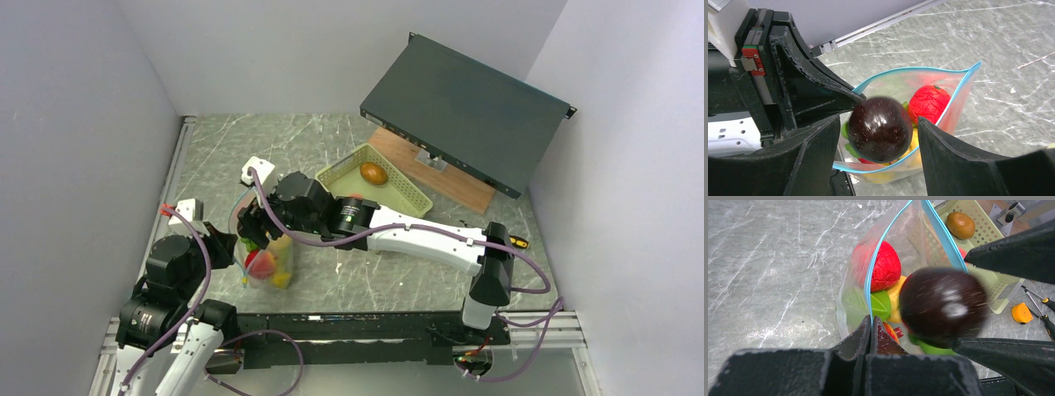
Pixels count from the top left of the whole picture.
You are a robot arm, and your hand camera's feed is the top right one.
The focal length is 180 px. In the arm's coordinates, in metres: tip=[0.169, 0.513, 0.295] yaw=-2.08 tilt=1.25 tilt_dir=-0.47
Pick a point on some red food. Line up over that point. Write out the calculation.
Red food: pixel (929, 102)
Where the gripper would land: (878, 120)
Error right in the image ≈ 0.056 m
Error up in the image ≈ 0.048 m
Image right, in the arm's axes = (cos(yaw), sin(yaw)) = (cos(-2.08), sin(-2.08)) = (-0.487, -0.873)
Image up, in the arm's axes = (-sin(yaw), cos(yaw)) = (0.873, -0.487)
Move = error right × image right + error up × image up = 0.056 × (-0.487, -0.873) + 0.048 × (0.873, -0.487) = (0.015, -0.072) m
New position = tip + move = (0.169, 0.513) + (0.015, -0.072) = (0.184, 0.441) m
Distance to move = √(0.015² + (-0.072)²) = 0.074 m
Lined up before moving (within 0.02 m)? 0.074 ≥ 0.02, so no
